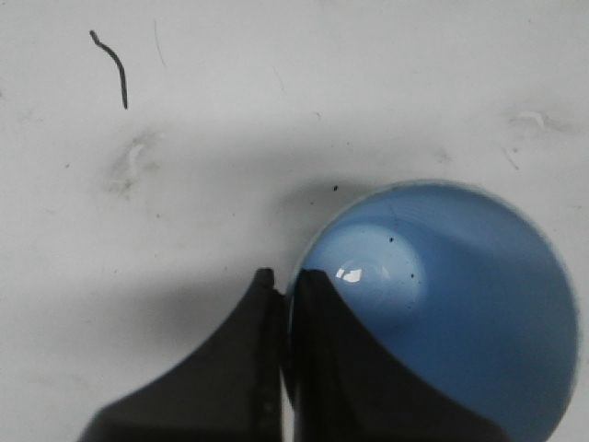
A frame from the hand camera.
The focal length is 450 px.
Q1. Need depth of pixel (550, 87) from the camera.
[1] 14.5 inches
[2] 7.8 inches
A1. 2

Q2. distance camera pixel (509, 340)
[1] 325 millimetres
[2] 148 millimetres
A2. 2

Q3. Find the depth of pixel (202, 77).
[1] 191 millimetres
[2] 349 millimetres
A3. 1

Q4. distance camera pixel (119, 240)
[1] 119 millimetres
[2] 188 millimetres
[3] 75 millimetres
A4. 2

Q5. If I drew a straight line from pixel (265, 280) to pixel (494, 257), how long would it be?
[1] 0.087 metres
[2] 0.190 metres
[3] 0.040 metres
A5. 1

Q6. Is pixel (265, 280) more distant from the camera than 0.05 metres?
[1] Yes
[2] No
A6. 1

